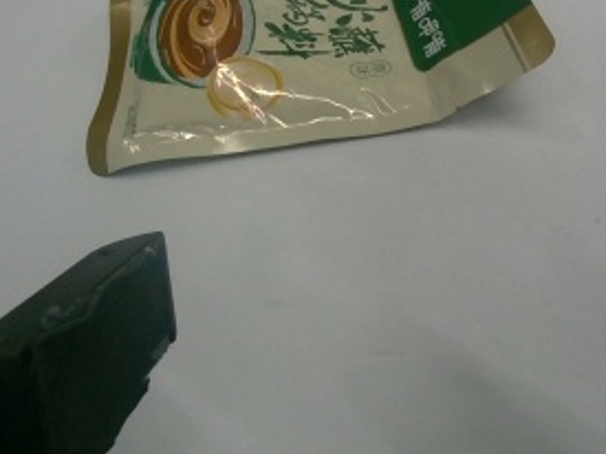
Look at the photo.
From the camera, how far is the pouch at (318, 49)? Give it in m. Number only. 0.203
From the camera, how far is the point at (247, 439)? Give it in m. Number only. 0.133
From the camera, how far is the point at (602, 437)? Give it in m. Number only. 0.119
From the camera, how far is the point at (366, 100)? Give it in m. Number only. 0.190
